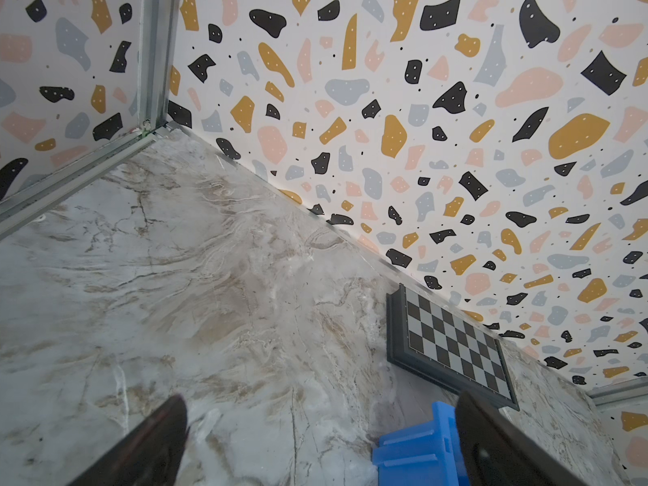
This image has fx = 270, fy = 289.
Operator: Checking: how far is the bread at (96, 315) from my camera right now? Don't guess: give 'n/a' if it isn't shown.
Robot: n/a
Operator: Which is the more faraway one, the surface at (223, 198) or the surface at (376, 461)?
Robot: the surface at (223, 198)
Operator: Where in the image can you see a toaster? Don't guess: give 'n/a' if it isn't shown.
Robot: n/a
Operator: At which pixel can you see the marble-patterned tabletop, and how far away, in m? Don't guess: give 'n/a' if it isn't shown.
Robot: (145, 274), 0.303 m
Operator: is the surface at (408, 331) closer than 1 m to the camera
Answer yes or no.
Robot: yes
